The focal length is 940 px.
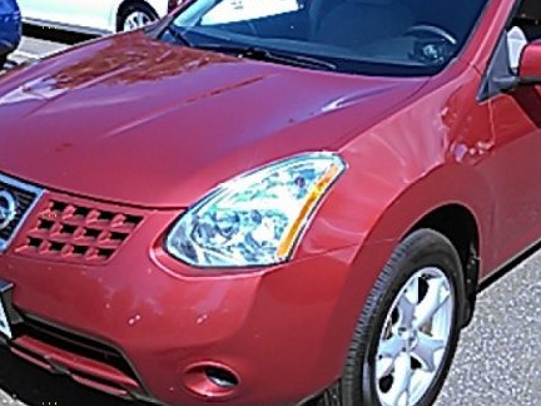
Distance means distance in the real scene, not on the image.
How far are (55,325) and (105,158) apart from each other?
494 mm

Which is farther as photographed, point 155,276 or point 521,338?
point 521,338

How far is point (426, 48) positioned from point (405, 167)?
84 centimetres

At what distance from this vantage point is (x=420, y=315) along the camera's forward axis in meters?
3.08

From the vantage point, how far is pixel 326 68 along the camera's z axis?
341 centimetres

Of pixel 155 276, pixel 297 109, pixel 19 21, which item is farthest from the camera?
pixel 19 21

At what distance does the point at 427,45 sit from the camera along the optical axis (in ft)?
11.5

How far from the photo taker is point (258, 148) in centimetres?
274

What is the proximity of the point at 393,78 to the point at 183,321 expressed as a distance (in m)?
1.23

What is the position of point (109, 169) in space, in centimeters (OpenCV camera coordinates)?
(-46, -10, 271)

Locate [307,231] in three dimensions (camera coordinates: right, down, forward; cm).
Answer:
(10, 8, 260)

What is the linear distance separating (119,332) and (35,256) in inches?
13.3

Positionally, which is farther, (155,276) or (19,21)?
(19,21)

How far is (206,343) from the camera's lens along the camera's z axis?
2.54 meters

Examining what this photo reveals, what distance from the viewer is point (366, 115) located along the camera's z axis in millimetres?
2913

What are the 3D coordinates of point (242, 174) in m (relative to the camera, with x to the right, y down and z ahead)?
(-0.08, -0.08, 2.65)

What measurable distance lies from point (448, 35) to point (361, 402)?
56.5 inches

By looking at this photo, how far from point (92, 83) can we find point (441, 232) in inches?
52.9

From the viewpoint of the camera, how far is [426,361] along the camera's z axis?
10.4 feet

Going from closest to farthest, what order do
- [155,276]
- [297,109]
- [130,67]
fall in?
[155,276] < [297,109] < [130,67]

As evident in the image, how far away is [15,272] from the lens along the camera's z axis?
270cm

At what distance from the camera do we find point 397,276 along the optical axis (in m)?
2.82
